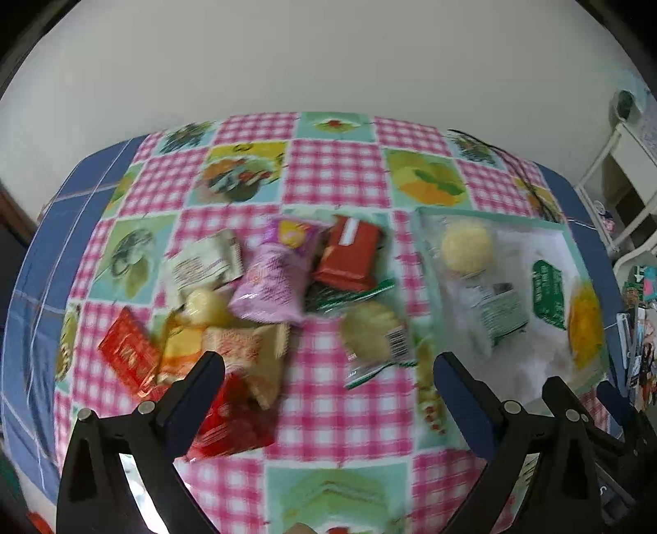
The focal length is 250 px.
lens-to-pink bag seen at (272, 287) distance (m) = 0.187
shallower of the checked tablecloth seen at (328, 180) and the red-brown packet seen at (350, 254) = red-brown packet
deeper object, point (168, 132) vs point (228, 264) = point (168, 132)
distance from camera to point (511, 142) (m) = 0.355
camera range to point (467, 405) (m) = 0.074
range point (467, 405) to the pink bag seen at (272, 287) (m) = 0.151
